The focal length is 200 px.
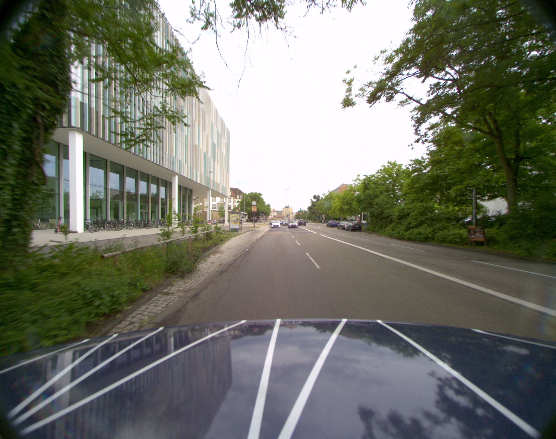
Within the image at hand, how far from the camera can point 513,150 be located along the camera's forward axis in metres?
12.0

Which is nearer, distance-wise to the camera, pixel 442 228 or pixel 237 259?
pixel 237 259

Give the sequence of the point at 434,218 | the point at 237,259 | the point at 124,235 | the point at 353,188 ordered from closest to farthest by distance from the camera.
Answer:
the point at 237,259
the point at 434,218
the point at 124,235
the point at 353,188

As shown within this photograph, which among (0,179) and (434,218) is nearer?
(0,179)

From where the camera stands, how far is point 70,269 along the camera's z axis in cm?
345

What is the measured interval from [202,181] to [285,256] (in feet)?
112

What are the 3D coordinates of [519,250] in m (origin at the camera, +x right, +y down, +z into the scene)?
(11.78, 1.43, 9.57)

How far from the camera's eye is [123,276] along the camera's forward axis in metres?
4.20

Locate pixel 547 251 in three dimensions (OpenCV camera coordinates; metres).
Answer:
(10.84, 1.22, 7.89)

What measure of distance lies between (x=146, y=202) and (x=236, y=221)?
53.0 ft

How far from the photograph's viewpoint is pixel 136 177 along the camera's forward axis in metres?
27.3

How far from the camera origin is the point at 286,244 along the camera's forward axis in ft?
45.1

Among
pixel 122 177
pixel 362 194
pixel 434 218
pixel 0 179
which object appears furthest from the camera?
pixel 362 194

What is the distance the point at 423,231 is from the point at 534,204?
5.99 metres

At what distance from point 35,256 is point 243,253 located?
7.17 metres

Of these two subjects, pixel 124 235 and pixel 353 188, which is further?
pixel 353 188

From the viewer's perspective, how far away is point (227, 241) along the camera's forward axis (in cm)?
1460

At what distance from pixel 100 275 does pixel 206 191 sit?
4610 centimetres

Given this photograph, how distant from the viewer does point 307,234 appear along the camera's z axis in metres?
22.0

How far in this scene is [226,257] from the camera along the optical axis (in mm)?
8812

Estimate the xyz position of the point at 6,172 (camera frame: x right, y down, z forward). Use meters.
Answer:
(-3.22, -0.58, 2.31)

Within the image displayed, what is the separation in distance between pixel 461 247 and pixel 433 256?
14.8ft

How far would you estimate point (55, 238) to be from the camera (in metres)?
3.96
